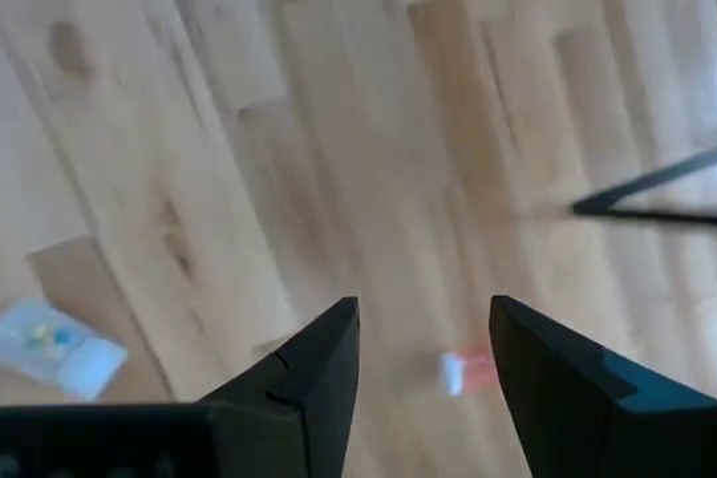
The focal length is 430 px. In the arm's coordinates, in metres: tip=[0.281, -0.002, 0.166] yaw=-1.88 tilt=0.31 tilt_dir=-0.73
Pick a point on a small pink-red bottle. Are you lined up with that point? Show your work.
Small pink-red bottle: at (469, 369)
Where the gripper would land: (373, 246)
Error right in the picture ≈ 0.068 m
Error up in the picture ≈ -0.089 m
Picture right, in the arm's axes = (cos(yaw), sin(yaw)) = (cos(-1.88), sin(-1.88)) = (-0.304, -0.953)
Picture up, in the arm's axes = (-sin(yaw), cos(yaw)) = (0.953, -0.304)
Move = error right · picture right + error up · picture up = 0.068 · (-0.304, -0.953) + (-0.089) · (0.953, -0.304) = (-0.105, -0.038) m
New position = tip + move = (0.281, -0.002) + (-0.105, -0.038) = (0.176, -0.040) m
Length of the move = √((-0.105)² + (-0.038)²) = 0.112 m
Lined up (within 0.02 m)? 0.112 ≥ 0.02, so no
